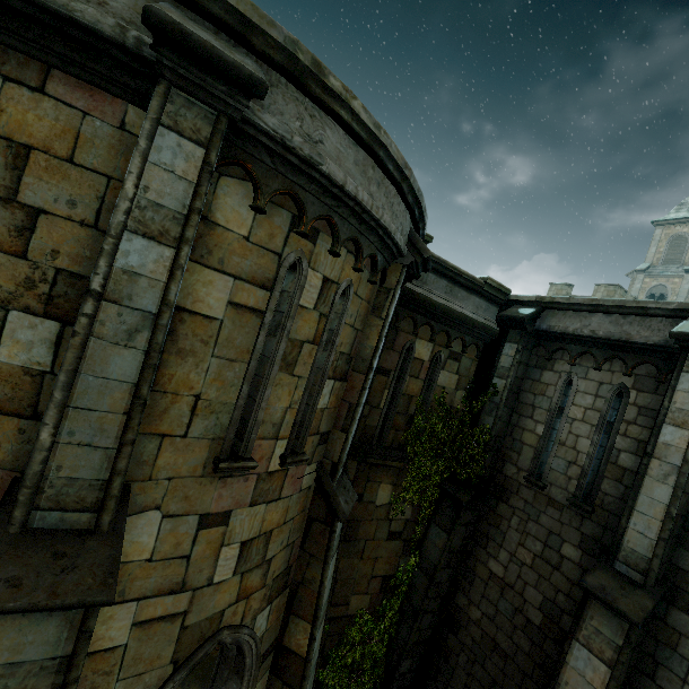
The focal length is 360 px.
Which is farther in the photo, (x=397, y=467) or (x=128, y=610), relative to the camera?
(x=397, y=467)

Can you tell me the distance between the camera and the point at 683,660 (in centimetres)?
558

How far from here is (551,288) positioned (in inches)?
958

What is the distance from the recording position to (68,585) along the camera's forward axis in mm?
2814

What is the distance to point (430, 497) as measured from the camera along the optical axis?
9.27 m

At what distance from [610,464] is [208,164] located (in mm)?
8409

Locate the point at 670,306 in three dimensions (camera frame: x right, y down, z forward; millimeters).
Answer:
(5910, -680, 6689)

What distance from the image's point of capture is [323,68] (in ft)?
11.4

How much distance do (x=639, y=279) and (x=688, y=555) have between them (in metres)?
45.5

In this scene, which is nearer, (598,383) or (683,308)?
(683,308)

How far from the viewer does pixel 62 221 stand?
2992 millimetres

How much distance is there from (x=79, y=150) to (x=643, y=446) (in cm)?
925

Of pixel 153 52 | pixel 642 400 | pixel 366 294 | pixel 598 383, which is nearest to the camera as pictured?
pixel 153 52

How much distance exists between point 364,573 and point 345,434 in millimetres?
4570

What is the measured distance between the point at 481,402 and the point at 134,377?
26.3 ft

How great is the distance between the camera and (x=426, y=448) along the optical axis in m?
8.78

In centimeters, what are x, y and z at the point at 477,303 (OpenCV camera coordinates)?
(329, -102, 907)

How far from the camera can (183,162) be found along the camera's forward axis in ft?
9.97

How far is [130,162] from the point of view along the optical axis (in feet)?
9.40

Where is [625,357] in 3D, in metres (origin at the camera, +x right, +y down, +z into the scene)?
(5.60, 0.27, 7.33)

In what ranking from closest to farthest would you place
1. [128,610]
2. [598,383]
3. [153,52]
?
1. [153,52]
2. [128,610]
3. [598,383]

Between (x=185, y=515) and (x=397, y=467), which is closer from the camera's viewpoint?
(x=185, y=515)

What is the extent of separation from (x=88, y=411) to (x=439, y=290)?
718cm
